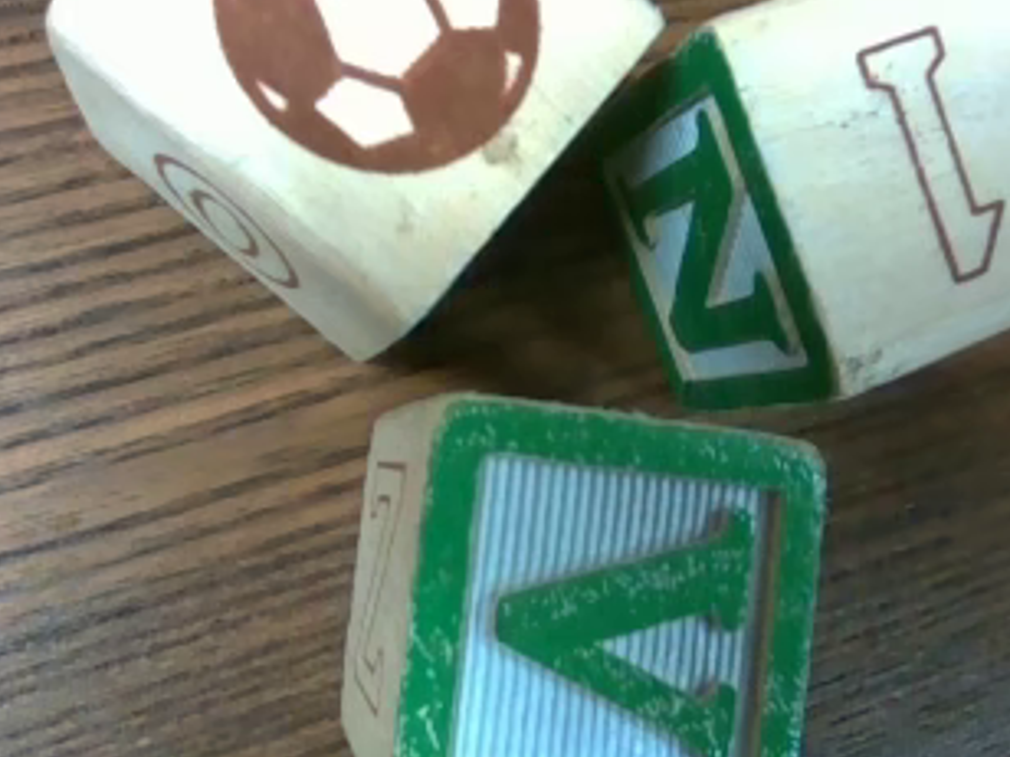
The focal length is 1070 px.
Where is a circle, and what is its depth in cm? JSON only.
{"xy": [378, 11], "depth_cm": 7.1}
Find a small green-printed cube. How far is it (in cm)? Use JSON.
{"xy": [588, 542], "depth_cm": 7.4}
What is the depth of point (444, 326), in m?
0.102
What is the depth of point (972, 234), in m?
0.081
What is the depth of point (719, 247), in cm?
8.8
